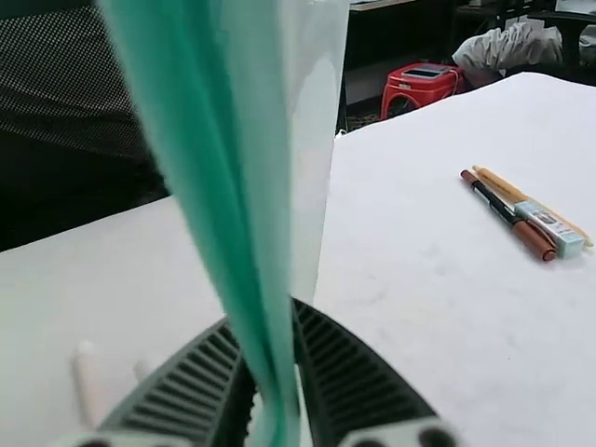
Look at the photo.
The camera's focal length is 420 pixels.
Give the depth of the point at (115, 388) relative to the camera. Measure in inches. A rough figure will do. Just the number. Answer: 11
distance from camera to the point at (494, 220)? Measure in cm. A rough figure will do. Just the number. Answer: 33
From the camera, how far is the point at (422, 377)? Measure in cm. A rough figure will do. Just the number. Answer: 23
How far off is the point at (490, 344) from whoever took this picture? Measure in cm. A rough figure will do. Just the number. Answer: 24
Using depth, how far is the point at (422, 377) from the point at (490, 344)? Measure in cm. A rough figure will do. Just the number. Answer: 4
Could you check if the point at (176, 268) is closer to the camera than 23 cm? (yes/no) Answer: No
